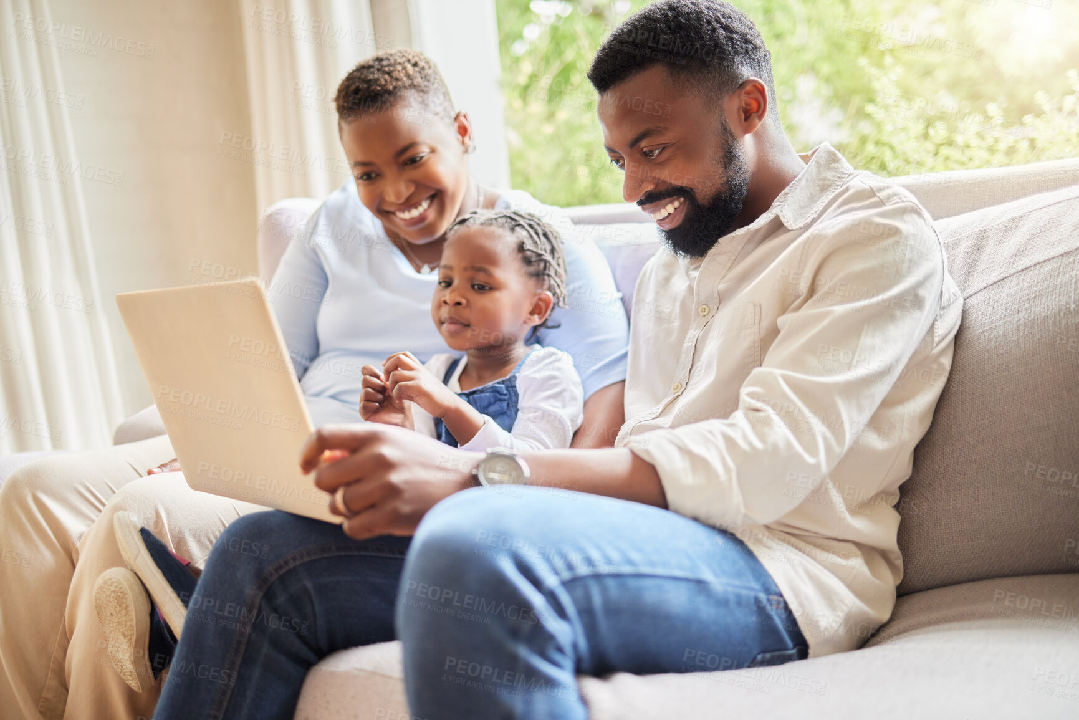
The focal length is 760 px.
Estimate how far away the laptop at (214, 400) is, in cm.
90.1
